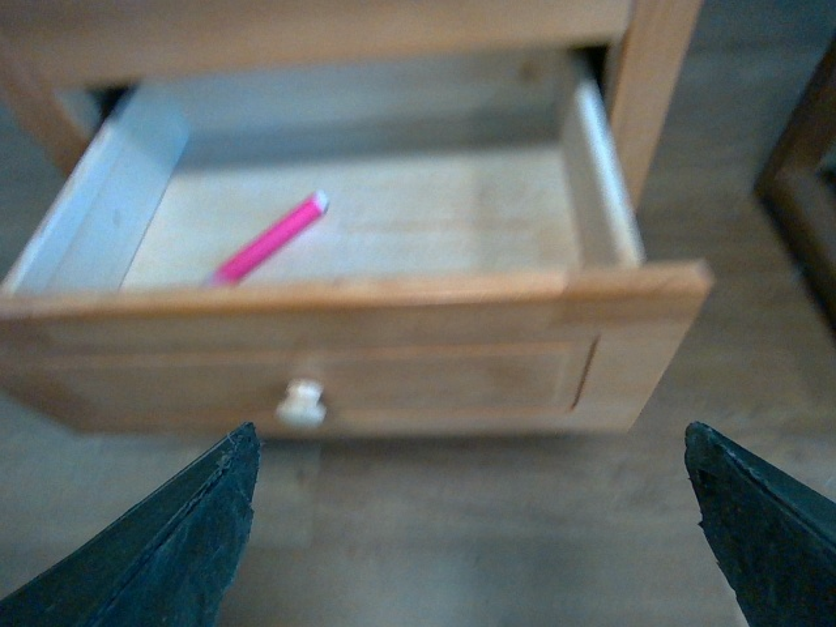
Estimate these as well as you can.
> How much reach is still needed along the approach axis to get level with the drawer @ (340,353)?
12.9 cm.
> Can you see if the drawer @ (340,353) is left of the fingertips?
Yes.
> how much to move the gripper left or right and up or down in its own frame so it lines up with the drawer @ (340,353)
Left: 4.6 cm, down: 6.7 cm.
